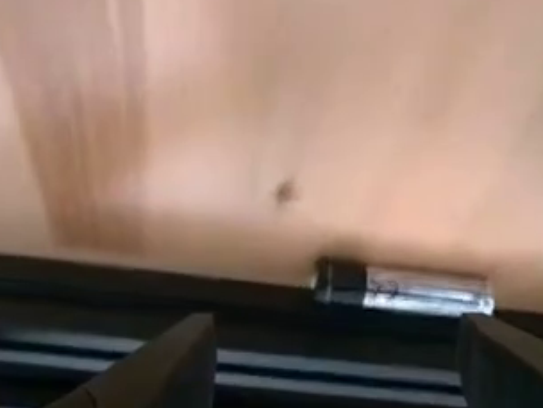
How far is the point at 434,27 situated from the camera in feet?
0.335

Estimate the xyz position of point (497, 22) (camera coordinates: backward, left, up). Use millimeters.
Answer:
(-100, -39, 31)

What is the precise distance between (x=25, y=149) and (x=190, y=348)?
2.67 inches

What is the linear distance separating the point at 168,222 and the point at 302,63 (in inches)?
2.35

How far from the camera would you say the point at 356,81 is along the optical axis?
11.2 cm

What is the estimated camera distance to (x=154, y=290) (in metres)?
0.165

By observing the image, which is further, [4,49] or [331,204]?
[331,204]

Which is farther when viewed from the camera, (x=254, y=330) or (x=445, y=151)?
(x=254, y=330)

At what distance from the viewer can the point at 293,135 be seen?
124mm

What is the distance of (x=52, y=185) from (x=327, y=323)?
82mm

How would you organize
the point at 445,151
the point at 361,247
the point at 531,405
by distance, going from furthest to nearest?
the point at 361,247
the point at 445,151
the point at 531,405

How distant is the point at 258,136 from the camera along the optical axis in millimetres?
125

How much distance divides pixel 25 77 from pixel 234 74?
0.042 metres

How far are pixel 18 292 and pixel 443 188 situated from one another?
0.386 feet

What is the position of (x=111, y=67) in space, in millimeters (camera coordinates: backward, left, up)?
(-113, 31, 26)

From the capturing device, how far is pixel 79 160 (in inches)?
5.26

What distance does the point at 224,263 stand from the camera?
0.534 feet

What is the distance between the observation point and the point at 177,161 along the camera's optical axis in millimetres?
132

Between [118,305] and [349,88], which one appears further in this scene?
[118,305]

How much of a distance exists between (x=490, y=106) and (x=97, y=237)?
0.103 m

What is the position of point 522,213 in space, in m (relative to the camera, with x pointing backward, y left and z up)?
(-0.137, -0.060, -0.002)

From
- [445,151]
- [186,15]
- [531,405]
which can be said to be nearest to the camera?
[531,405]

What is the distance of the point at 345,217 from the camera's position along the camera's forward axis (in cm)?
14.3
